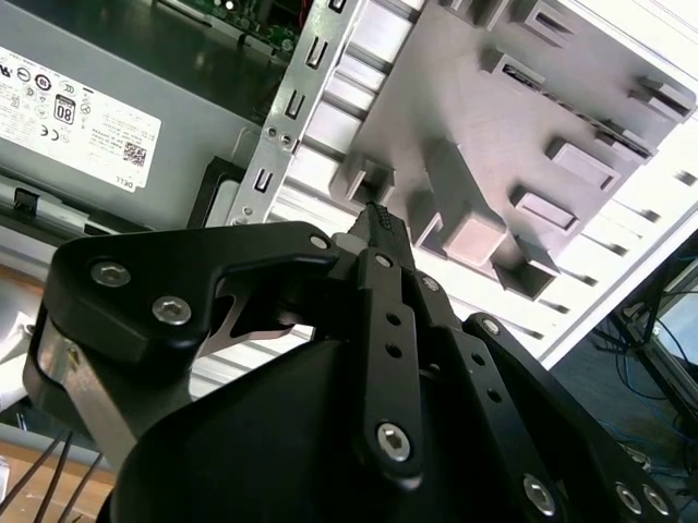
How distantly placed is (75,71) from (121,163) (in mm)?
43

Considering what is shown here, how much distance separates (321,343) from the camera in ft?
0.300

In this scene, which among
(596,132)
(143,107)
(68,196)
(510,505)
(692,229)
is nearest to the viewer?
(510,505)

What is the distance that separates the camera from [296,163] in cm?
37.0

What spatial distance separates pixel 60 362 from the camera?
0.080 m

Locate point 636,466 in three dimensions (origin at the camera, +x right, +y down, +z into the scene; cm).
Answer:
(5.9, 4.3, 8.8)

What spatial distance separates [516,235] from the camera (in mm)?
391

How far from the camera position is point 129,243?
0.086m

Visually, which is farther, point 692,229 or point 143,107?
point 692,229

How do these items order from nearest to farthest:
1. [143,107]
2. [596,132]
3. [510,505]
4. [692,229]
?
[510,505], [143,107], [596,132], [692,229]

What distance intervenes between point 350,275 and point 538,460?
0.209 feet

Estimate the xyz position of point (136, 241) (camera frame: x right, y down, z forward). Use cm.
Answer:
(-4.3, -0.3, 8.8)

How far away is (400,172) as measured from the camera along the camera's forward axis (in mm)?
364

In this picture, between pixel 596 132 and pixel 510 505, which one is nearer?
pixel 510 505

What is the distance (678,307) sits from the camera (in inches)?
49.69

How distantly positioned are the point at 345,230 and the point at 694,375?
5.056ft

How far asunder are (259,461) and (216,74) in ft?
0.715

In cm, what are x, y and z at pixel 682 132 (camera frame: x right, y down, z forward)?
(26.9, -10.1, 34.3)

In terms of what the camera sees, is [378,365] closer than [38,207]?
Yes

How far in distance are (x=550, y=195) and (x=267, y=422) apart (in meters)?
0.362

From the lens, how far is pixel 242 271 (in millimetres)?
97

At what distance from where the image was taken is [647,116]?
33.1cm

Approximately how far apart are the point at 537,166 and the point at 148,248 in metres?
0.340
